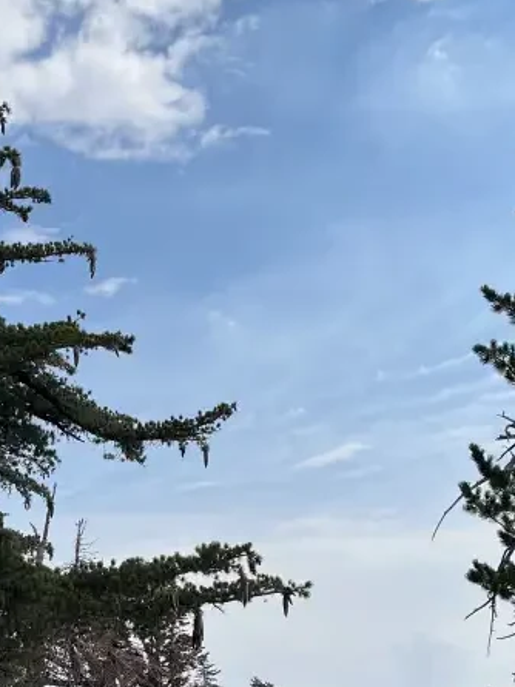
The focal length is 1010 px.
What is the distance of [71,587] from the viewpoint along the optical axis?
919 centimetres

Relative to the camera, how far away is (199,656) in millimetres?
31951

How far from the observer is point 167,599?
30.4 ft

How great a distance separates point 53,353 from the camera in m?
10.6

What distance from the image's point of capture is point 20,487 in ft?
41.3

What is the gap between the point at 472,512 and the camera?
250 inches

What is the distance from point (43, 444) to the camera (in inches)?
462

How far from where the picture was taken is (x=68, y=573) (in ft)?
30.9

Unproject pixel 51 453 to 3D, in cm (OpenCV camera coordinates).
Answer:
(-251, 133, 1204)

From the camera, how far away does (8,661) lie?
10.2m
